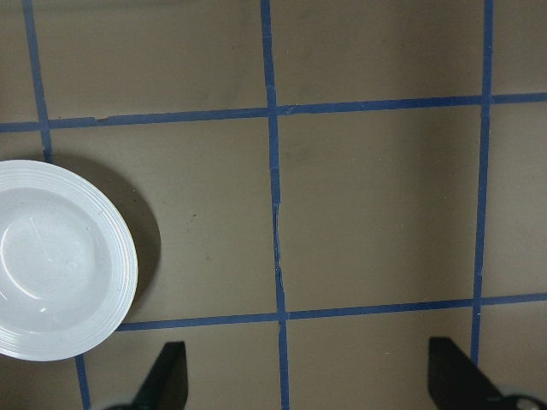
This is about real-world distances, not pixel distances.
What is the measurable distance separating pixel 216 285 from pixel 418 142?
11.16 inches

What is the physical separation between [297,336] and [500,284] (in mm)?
254

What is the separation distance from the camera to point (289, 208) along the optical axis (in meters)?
0.45

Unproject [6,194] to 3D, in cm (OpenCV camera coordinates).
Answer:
(-27.9, -1.1, 41.0)

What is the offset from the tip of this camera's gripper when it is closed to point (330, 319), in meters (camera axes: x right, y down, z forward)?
(0.055, 0.080, 0.319)

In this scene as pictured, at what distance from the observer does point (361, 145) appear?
0.45 meters

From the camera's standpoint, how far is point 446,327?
0.49 m

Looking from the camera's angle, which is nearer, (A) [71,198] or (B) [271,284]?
(A) [71,198]

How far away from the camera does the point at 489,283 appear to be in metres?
0.48

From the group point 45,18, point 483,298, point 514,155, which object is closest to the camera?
point 45,18

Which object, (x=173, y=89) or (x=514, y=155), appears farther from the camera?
(x=514, y=155)

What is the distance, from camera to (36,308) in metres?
0.45

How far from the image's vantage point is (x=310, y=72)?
1.407 ft

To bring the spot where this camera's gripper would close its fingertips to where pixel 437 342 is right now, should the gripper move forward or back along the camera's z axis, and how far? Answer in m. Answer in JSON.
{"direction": "back", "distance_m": 0.020}

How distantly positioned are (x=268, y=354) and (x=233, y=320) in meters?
0.06

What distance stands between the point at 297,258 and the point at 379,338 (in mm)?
146

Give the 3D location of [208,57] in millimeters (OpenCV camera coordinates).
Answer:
(-71, -157, 422)

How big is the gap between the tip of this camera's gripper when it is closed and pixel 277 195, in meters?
0.30

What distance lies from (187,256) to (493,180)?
0.36 m

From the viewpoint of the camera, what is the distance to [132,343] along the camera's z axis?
0.47 meters

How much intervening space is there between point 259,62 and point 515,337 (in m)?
0.46

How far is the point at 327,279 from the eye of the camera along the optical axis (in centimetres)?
47.1

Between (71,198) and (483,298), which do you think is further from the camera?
(483,298)

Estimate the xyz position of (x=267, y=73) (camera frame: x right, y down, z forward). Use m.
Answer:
(-0.008, -0.142, 0.427)

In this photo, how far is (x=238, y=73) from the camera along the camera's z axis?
42.6 centimetres

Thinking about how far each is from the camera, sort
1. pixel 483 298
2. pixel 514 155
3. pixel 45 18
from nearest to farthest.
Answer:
pixel 45 18 < pixel 514 155 < pixel 483 298

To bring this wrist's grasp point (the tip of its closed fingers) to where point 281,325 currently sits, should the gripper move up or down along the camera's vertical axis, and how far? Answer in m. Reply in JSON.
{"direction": "down", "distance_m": 0.088}
